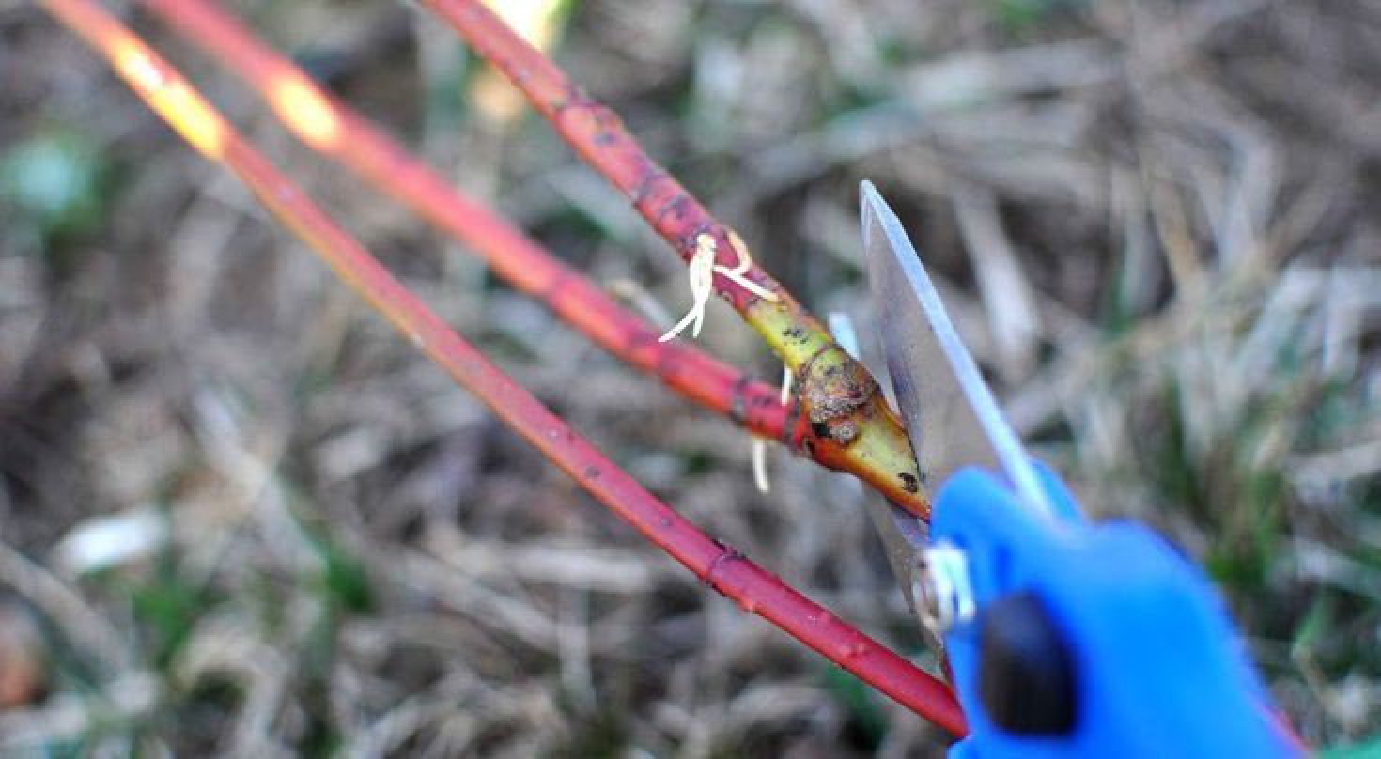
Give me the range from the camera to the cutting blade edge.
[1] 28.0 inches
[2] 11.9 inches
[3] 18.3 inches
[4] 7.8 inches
[2]
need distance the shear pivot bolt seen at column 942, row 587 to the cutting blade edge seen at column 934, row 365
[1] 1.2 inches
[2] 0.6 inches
[1]
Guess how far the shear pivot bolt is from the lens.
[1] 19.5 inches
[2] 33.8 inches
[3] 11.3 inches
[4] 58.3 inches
[3]
